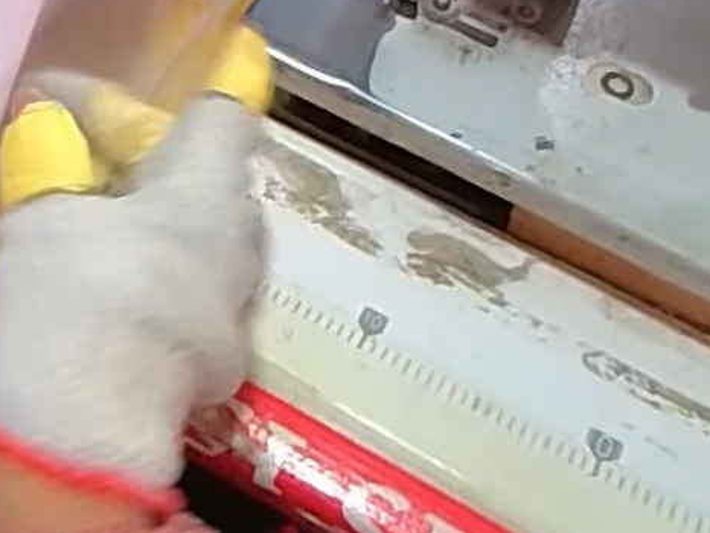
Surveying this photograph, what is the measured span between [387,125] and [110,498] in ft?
0.695

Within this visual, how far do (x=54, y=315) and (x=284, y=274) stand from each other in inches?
6.84

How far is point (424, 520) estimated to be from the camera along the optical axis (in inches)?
13.92

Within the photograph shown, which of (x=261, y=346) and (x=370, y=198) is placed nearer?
(x=261, y=346)

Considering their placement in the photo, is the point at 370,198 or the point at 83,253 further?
the point at 370,198

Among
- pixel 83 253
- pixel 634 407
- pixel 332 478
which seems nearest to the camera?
pixel 83 253

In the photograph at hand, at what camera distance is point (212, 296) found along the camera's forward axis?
0.240 metres

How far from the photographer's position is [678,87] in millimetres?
406

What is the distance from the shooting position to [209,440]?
0.360 meters

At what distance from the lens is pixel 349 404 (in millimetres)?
373

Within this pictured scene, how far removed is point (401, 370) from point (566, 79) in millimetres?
143

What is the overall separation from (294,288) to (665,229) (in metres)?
0.148

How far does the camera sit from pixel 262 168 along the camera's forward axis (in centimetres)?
41.5

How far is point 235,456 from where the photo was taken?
360 mm

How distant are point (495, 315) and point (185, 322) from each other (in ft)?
0.638

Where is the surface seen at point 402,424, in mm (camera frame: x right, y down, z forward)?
(17, 60, 372)

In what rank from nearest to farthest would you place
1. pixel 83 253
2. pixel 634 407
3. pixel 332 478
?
pixel 83 253
pixel 332 478
pixel 634 407

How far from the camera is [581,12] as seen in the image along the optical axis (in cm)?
41.9

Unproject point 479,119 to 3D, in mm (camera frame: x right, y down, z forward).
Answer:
(50, -61, 380)

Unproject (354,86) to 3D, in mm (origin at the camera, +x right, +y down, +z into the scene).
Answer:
(-1, -77, 384)

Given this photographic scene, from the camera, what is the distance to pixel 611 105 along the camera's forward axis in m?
0.396

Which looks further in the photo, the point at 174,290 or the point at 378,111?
the point at 378,111

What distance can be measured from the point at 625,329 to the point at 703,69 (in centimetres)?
11.9
